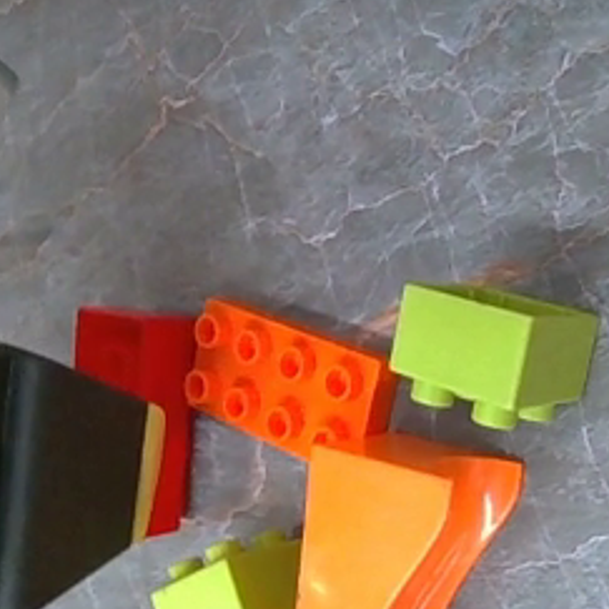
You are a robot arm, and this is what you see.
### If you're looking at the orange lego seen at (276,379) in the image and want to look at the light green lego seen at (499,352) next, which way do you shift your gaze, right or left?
right

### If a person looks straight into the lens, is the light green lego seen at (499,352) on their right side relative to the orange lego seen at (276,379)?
no

